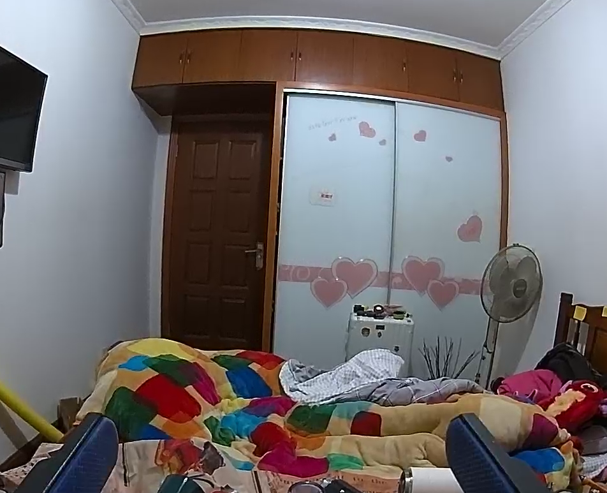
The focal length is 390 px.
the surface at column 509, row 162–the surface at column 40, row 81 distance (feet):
9.0
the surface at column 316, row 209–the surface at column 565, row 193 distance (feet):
4.9
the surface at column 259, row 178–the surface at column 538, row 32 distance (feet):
7.6
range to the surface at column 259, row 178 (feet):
9.9
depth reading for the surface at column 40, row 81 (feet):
4.2
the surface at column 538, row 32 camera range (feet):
6.0
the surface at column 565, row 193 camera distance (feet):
5.7
